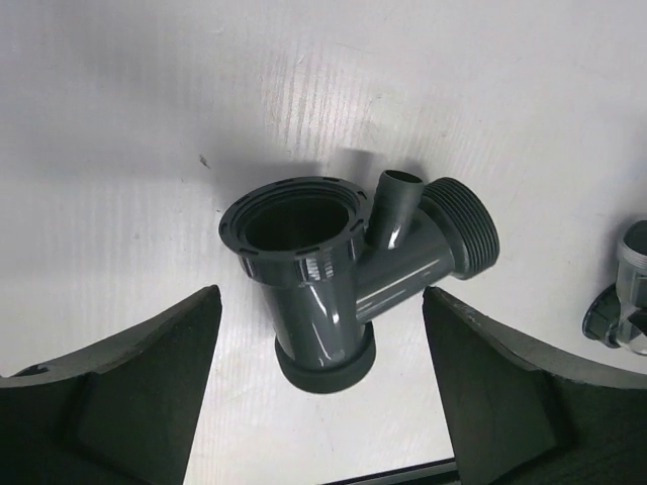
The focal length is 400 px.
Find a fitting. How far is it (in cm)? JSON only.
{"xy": [339, 274], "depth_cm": 17.4}
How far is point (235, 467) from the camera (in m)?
0.30
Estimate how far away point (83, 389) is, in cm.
6.7
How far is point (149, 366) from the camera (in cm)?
9.1
